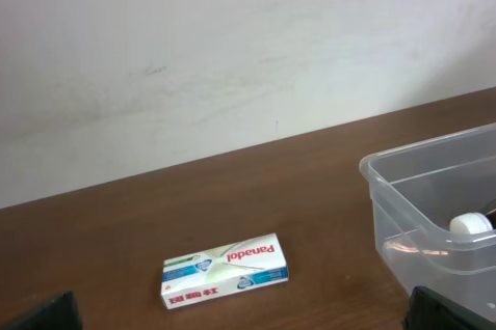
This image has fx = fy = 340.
The maximum extent of the box at x=237, y=268 is roughly 0.122 m.
Measured across, the box at x=237, y=268 comes to 0.048 m.
